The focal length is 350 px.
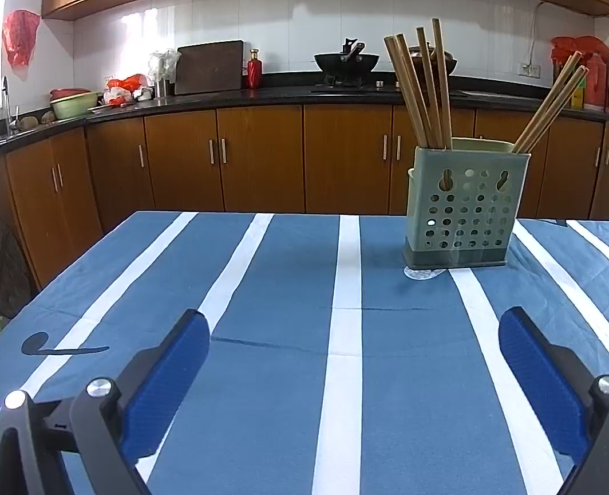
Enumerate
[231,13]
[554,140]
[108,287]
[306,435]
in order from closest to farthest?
1. [306,435]
2. [108,287]
3. [554,140]
4. [231,13]

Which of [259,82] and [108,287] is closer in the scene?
[108,287]

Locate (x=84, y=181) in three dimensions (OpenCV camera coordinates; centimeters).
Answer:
(-116.3, -30.8, 155.3)

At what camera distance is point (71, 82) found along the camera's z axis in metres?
1.90

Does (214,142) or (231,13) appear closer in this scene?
(214,142)

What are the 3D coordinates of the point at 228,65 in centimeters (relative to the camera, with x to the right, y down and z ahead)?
(-46.6, -102.2, 179.1)

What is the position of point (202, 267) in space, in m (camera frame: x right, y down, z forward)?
(-0.125, 0.025, 0.419)

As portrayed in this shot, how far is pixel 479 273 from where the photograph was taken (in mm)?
375

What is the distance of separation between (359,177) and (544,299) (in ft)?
4.12

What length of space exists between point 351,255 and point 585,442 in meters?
0.38

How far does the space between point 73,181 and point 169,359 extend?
1.81 m

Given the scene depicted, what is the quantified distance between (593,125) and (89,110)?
284.5 centimetres

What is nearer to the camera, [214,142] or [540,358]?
[540,358]

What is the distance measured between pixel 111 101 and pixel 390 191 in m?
1.71

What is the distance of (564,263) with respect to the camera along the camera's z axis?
1.220 ft

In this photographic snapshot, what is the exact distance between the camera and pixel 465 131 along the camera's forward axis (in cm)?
137.4

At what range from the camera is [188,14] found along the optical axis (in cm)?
170.8

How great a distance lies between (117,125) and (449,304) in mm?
1698

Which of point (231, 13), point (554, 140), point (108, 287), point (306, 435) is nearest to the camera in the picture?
point (306, 435)

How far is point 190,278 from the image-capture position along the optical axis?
39.6 centimetres

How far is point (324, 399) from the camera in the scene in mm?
242

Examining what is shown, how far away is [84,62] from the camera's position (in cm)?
186.1

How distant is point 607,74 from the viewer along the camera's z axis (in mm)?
1256
